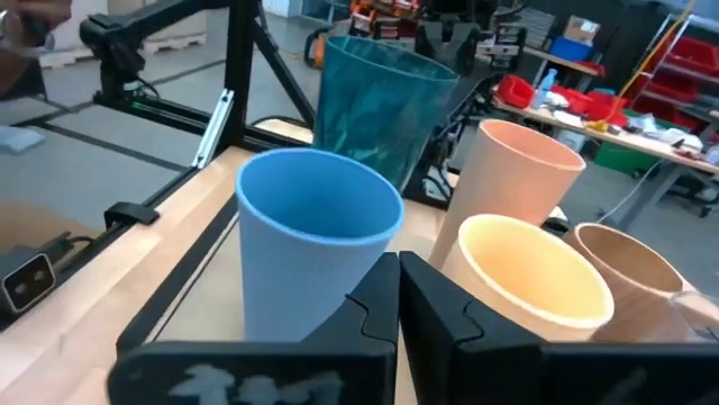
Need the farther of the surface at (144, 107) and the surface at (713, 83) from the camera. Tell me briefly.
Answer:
the surface at (713, 83)
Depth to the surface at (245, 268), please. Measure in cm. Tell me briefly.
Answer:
It's 17.3 centimetres away.
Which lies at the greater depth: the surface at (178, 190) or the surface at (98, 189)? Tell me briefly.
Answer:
The surface at (98, 189) sits farther back.
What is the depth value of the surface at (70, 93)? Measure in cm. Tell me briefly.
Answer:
Roughly 260.9 centimetres from the viewpoint.
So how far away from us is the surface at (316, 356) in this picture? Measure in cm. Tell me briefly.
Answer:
3.4 centimetres from the camera.
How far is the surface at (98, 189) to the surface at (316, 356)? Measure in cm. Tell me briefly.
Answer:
roughly 221.9 centimetres
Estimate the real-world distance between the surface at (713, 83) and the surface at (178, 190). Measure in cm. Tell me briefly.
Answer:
Roughly 531.4 centimetres.
